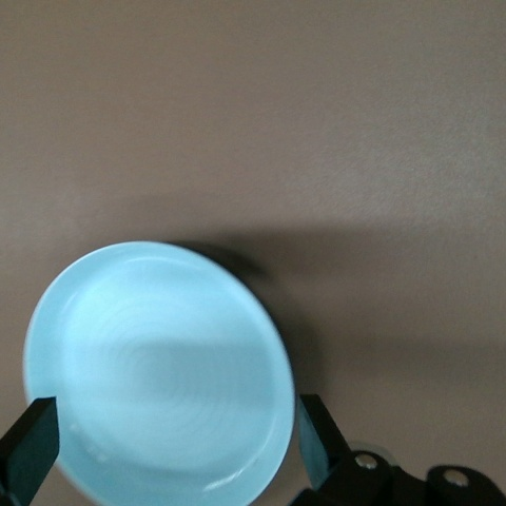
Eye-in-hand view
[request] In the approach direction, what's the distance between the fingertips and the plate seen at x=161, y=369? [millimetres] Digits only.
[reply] 109
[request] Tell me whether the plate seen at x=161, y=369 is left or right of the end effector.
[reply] left
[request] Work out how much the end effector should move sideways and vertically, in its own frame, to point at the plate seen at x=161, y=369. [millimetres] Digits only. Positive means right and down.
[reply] -17, 31
